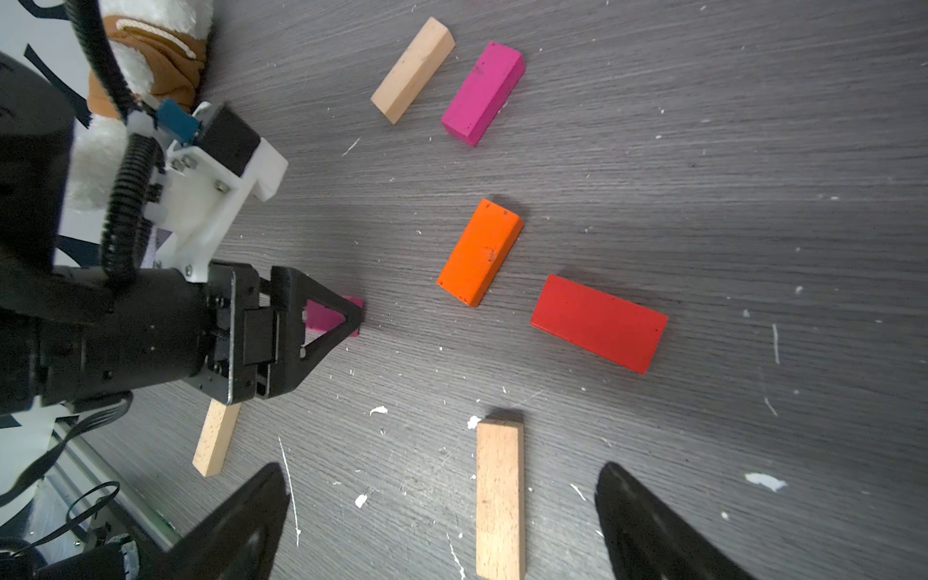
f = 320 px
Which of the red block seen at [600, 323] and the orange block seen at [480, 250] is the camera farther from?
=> the orange block
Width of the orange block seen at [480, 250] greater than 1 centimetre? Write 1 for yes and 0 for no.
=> 1
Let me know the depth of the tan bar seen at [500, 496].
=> approximately 17.7 centimetres
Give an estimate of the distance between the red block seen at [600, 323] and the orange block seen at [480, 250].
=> approximately 8.0 centimetres
